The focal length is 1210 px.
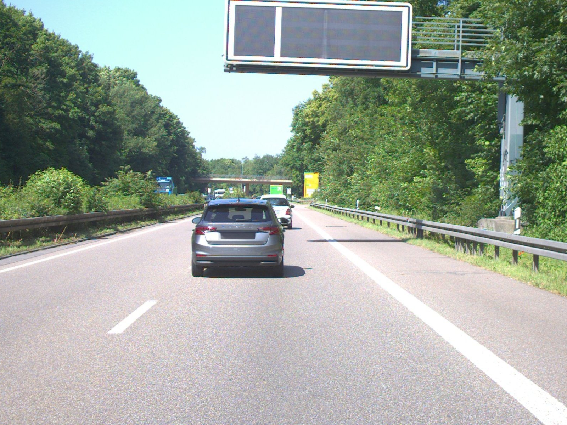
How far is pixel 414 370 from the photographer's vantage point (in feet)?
34.6

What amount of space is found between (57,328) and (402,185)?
50.0 metres

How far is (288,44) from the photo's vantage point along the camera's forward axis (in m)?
36.3

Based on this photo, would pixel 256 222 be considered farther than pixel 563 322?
Yes

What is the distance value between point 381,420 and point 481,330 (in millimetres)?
5746

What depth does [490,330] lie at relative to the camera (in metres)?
13.8

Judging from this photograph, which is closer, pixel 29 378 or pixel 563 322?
pixel 29 378

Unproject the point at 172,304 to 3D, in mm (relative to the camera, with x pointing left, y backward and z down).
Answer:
(1514, -16531, 1241)

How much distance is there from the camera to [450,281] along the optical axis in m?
21.1

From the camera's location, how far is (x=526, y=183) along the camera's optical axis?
33178 millimetres

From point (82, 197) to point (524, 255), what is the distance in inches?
761

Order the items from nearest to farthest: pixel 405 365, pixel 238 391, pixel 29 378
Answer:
pixel 238 391 → pixel 29 378 → pixel 405 365

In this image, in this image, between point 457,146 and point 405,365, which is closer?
point 405,365

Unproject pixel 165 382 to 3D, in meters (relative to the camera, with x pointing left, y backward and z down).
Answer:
(0.95, -9.77, 1.36)

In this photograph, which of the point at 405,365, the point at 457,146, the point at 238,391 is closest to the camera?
the point at 238,391

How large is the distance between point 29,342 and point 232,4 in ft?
82.7

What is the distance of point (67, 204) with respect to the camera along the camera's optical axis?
1582 inches

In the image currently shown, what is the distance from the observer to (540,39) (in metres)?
28.8

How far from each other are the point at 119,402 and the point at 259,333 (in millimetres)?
4437

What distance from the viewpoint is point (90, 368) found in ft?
34.5

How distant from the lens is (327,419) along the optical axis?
8243mm

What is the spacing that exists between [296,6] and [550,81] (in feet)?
34.2

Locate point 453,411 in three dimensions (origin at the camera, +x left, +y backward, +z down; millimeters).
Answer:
(-1186, -8495, 1384)
